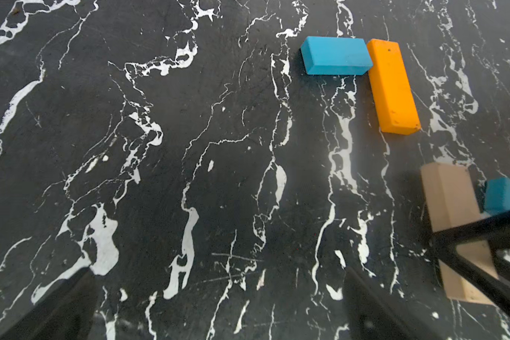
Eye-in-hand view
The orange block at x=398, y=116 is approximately 0.033 m in width.
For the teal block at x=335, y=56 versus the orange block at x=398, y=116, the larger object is the orange block.
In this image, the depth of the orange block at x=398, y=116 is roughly 0.217 m.
